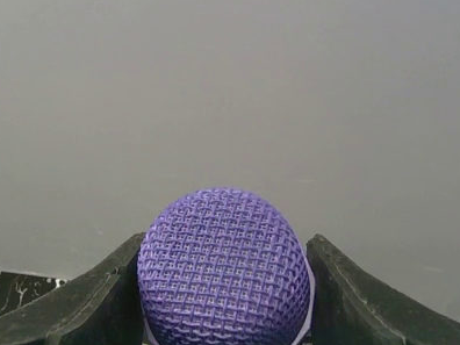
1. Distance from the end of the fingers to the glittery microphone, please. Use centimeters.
Approximately 4.0 cm.
